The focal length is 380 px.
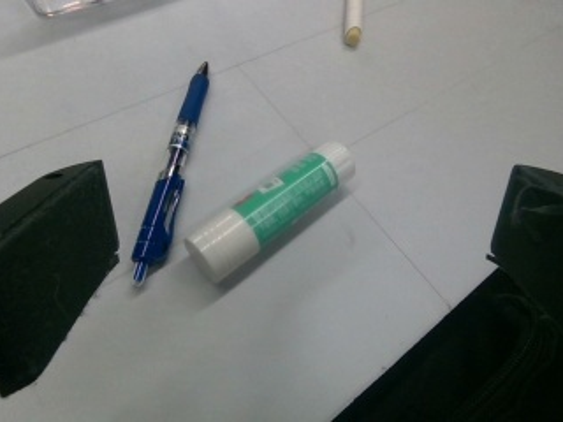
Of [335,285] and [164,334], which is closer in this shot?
[164,334]

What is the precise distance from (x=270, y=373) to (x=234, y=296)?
0.125 feet

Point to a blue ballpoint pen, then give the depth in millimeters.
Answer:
(171, 176), 198 millimeters

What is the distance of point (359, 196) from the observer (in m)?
0.221

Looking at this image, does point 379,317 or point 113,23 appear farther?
point 113,23

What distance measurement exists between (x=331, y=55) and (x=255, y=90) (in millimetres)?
68

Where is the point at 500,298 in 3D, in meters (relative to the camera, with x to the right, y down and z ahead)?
(0.129, 0.051, 0.225)

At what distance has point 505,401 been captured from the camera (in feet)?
0.616

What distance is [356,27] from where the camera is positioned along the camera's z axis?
280 mm

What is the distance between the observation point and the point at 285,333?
17.7cm

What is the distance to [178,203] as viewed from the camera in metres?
0.199

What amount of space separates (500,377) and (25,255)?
217 mm

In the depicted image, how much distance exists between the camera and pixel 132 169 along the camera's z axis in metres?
0.207

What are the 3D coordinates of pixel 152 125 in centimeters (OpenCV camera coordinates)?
(-7.6, -5.0, 22.3)

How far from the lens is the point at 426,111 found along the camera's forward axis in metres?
0.263

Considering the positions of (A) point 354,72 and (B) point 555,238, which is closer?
(B) point 555,238

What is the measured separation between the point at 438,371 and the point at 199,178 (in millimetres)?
159

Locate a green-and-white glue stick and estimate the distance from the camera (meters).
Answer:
(271, 211), 0.181 meters

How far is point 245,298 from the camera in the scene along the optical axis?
0.599ft
